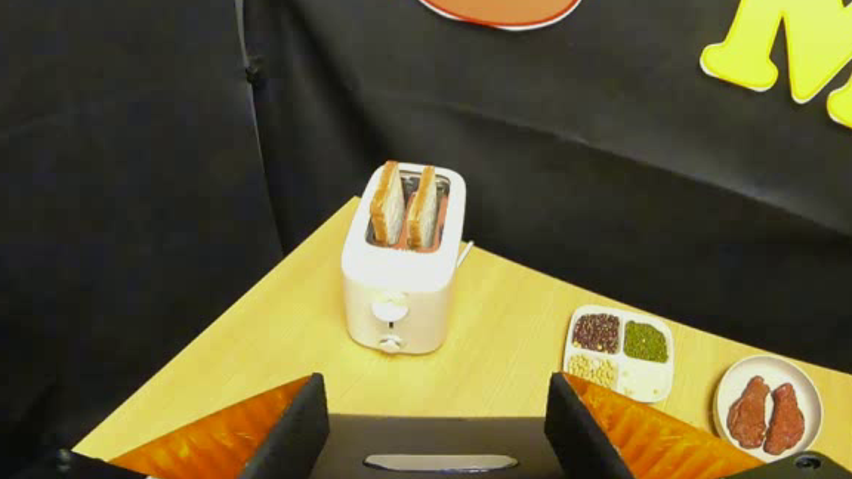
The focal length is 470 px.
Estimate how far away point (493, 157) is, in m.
0.689
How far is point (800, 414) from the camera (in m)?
0.416
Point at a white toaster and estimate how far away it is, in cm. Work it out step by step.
Location: (403, 266)
Opposite edges: (344, 243), (455, 270)
Apparent size = √((455 − 344)² + (270 − 243)²) = 114 px
True size ≈ 10.9 cm
Distance = focal length × true size ÷ apparent size = 470 × 10.9 ÷ 114 = 44.9 cm
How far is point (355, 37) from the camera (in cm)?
64.8
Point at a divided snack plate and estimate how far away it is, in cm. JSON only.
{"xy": [619, 349], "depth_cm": 52.1}
